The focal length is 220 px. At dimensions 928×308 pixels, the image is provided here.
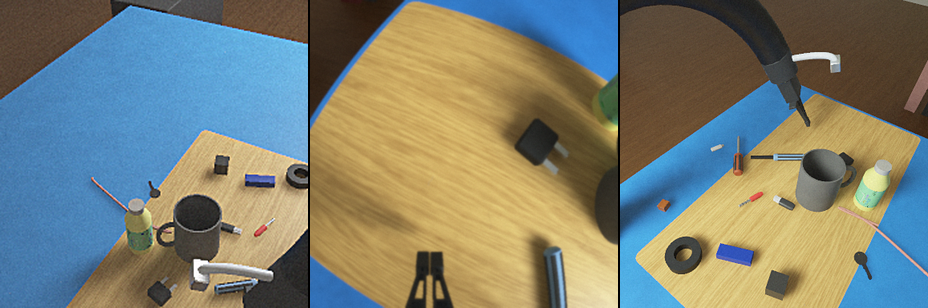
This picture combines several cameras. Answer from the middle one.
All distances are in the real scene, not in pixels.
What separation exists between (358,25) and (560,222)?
1.573 m

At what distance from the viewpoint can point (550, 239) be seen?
0.197m

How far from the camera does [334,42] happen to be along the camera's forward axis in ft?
3.794

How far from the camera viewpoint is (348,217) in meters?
0.189

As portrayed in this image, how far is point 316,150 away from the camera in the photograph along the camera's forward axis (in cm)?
20.3

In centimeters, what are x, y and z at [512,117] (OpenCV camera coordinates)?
(5.0, -3.7, 22.6)

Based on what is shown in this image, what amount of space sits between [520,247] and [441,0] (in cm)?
32.9

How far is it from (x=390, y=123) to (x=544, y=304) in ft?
0.793

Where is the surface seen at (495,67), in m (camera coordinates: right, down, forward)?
(0.037, -0.097, 0.241)

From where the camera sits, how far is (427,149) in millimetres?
212

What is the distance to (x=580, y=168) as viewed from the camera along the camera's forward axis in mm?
217

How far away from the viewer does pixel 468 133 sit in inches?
8.60

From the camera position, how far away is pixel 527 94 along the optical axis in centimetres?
23.4

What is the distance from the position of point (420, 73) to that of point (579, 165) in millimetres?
198

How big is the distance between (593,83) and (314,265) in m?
0.387

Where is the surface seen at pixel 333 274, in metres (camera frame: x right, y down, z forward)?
(-0.126, 0.122, 0.173)

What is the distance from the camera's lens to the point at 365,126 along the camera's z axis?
0.214 m
